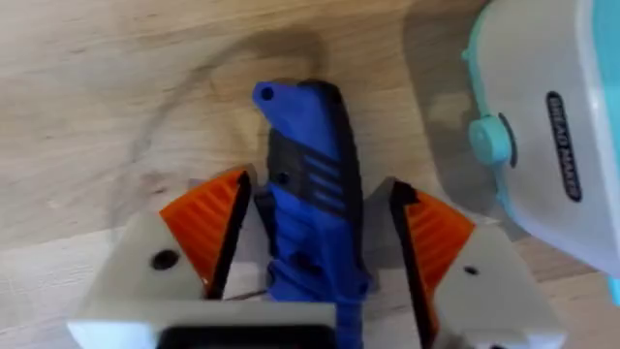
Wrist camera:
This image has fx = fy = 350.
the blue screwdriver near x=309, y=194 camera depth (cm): 18.9
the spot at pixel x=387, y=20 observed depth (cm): 19.3
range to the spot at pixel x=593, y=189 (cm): 12.3
